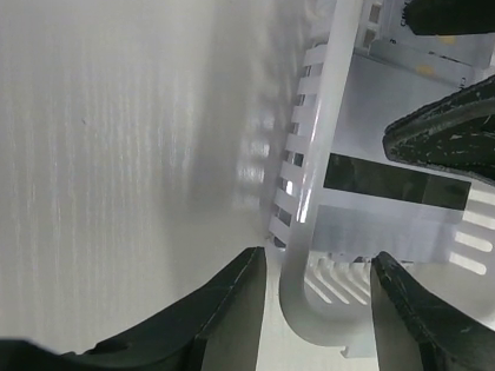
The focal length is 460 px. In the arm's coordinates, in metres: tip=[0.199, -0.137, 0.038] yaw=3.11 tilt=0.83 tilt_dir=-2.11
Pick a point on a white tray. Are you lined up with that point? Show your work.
White tray: at (483, 279)
Going straight down, the gripper lands at: (282, 245)
Gap right in the picture ≈ 0.078 m
Gap up in the picture ≈ -0.018 m
Picture right, in the arm's axes = (cos(yaw), sin(yaw)) = (cos(3.11), sin(3.11)) = (-1.000, 0.032)
Picture up, in the arm's axes = (-sin(yaw), cos(yaw)) = (-0.032, -1.000)
Move = gap right × picture right + gap up × picture up = 0.078 × (-1.000, 0.032) + (-0.018) × (-0.032, -1.000) = (-0.077, 0.020) m
Goal = tip + move = (0.199, -0.137) + (-0.077, 0.020) = (0.122, -0.117) m
Length of the move = √((-0.077)² + 0.020²) = 0.080 m
Lined up (within 0.02 m)? 0.080 ≥ 0.02, so no
